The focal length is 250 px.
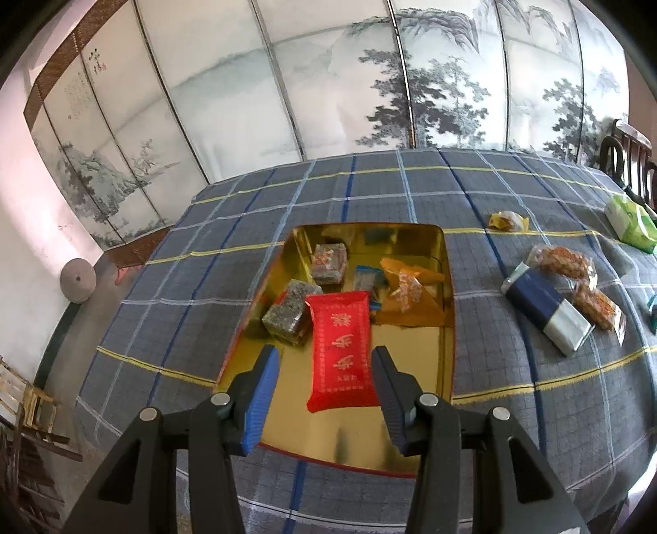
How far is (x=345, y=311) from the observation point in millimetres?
227

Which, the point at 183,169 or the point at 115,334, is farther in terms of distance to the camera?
the point at 183,169

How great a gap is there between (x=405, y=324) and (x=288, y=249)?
0.153 m

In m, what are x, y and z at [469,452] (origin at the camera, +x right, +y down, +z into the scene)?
(0.114, 0.133, 0.140)

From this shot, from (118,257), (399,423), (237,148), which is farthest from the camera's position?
(118,257)

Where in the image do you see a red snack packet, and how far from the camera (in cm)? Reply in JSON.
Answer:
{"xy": [341, 349], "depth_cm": 21.1}

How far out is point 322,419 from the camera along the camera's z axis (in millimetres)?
193

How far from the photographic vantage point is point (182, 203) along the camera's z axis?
4.018ft

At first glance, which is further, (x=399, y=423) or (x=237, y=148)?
(x=237, y=148)

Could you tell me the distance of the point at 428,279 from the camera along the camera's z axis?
8.96 inches

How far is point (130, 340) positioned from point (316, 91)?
3.349 ft

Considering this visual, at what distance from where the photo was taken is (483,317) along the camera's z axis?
0.214 meters

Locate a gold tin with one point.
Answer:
(448, 328)

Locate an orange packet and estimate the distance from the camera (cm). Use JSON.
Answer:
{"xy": [407, 283], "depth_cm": 22.0}

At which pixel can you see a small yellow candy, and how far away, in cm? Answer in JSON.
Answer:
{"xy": [507, 222], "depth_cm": 27.1}

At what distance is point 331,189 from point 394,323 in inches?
12.12

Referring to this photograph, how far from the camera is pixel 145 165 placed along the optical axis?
1014 mm

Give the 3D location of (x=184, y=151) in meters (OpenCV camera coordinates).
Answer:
(-0.684, -0.645, 0.973)

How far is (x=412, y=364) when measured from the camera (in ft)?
0.677

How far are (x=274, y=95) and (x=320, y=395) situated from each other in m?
1.085

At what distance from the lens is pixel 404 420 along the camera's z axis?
0.067 meters
